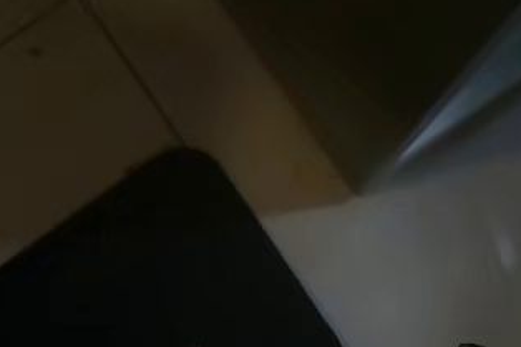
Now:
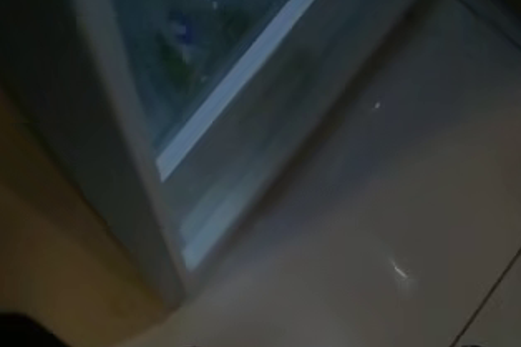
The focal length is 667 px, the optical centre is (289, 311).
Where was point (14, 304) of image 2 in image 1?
[204, 142]
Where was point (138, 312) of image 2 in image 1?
[319, 187]
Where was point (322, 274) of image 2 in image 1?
[509, 207]
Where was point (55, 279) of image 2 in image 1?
[250, 130]
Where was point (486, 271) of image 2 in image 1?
out of view
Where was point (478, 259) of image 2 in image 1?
out of view
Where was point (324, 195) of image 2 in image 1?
out of view
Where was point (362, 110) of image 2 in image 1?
out of view
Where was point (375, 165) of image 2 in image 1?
out of view
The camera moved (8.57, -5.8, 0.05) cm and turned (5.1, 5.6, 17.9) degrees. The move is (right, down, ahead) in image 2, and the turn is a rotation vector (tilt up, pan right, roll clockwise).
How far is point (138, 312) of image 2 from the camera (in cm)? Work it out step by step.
Same point in image 1: (319, 187)
Lens distortion: small
Corrected for the turn = (319, 187) rotated by (-5.1, -5.6, -17.9) degrees = (225, 253)
Shift in x = 225 - 138 = 87 px
Pixels from centre = 225 - 289 = -64 px
Depth = (focal length * move right - pixels from centre * move ahead) / shift = (667 * 8.57 - (-64) * 0.05) / 87 = (5716.19 - (-3.2)) / 87 = 5719.39 / 87 = 65.7 cm
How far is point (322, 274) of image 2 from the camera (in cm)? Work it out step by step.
Same point in image 1: (509, 207)
Lens distortion: small
Corrected for the turn = (509, 207) rotated by (-5.1, -5.6, -17.9) degrees = (406, 218)
Shift in x = 406 - 322 = 84 px
Pixels from centre = 406 - 289 = 117 px
Depth = (focal length * move right - pixels from centre * move ahead) / shift = (667 * 8.57 - 117 * 0.05) / 84 = (5716.19 - 5.85) / 84 = 5710.34 / 84 = 68.0 cm
